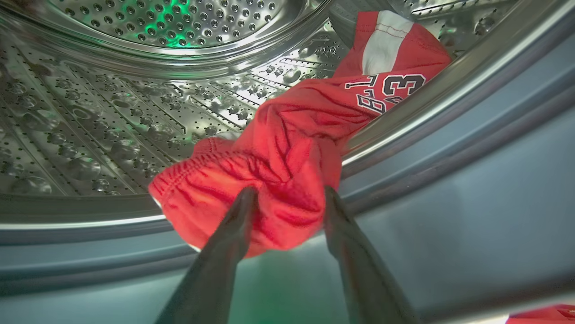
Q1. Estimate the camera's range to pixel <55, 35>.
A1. About 25.6 centimeters.

